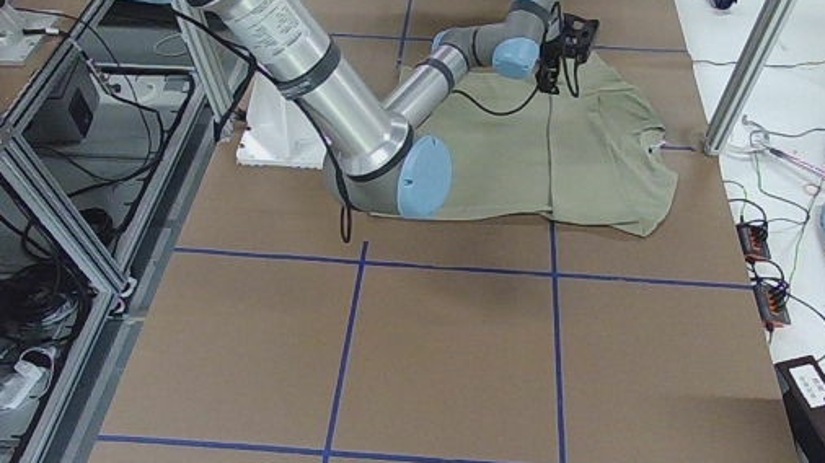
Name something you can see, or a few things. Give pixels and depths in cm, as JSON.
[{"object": "black control box", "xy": [67, 111], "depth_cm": 238.9}, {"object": "aluminium frame rack", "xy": [43, 255], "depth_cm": 209.7}, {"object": "white power strip", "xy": [26, 375], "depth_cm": 183.9}, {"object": "orange black electronics board", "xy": [754, 240], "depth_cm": 137.4}]
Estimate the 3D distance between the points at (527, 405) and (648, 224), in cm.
50.8
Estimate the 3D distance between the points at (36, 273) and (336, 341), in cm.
151.1
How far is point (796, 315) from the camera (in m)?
1.30
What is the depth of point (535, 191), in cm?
136.6
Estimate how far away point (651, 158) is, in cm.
142.9
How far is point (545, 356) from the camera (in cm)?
112.9
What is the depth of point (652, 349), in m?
1.14
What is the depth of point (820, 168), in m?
1.55
